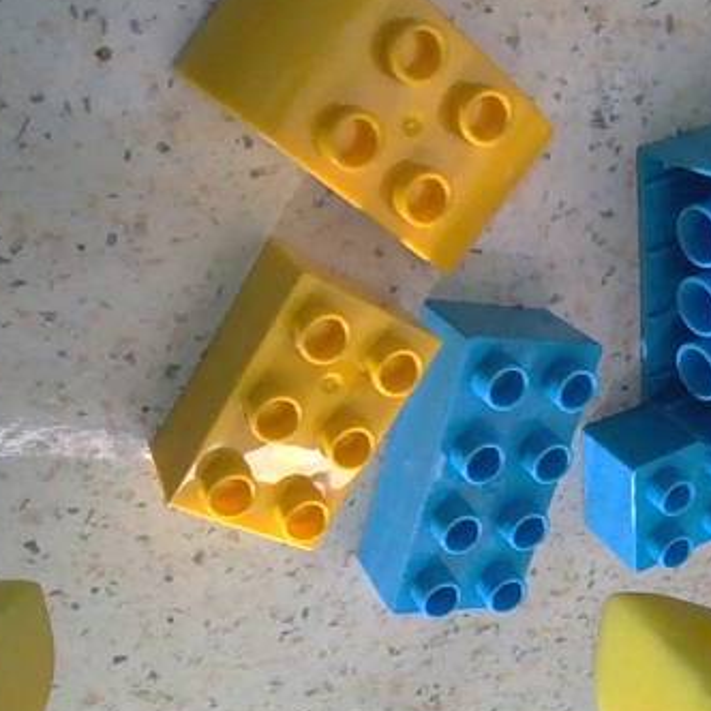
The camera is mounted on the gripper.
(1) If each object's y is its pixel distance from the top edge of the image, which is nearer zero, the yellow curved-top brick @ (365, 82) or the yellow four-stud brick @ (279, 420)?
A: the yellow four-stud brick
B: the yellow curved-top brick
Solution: B: the yellow curved-top brick
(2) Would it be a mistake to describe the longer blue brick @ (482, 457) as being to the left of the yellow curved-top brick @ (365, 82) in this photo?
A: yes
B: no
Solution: A: yes
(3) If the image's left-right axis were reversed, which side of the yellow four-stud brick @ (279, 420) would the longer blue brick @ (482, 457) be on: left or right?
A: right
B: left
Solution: B: left
